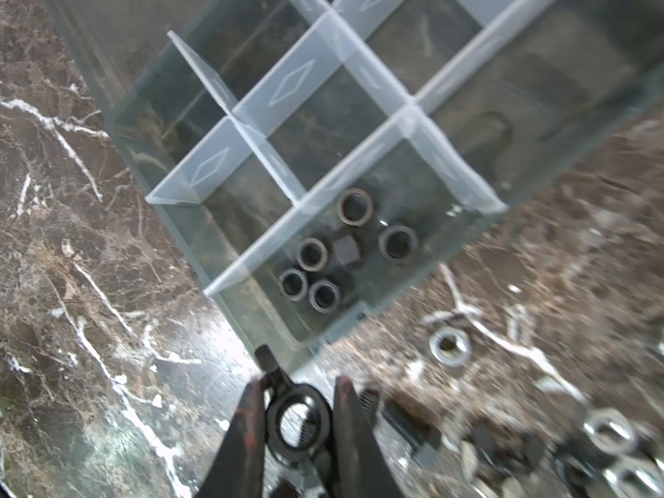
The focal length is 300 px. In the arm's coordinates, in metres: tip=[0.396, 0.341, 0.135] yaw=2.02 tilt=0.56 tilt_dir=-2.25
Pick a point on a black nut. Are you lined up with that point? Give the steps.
Black nut: pixel (294, 451)
Where the gripper would land: (300, 398)
Gap right in the picture: about 0.005 m
Gap up in the picture: about -0.002 m
Picture right, in the arm's axes = (cos(yaw), sin(yaw)) = (cos(2.02), sin(2.02)) = (-0.434, 0.901)
Picture up, in the arm's axes = (-sin(yaw), cos(yaw)) = (-0.901, -0.434)
Move = gap right * picture right + gap up * picture up = 0.005 * (-0.434, 0.901) + (-0.002) * (-0.901, -0.434) = (0.000, 0.005) m
Goal = tip + move = (0.396, 0.341) + (0.000, 0.005) = (0.396, 0.346) m
Length of the move = sqrt(0.000^2 + 0.005^2) = 0.005 m
Lined up (within 0.02 m)? 0.005 < 0.02, so yes
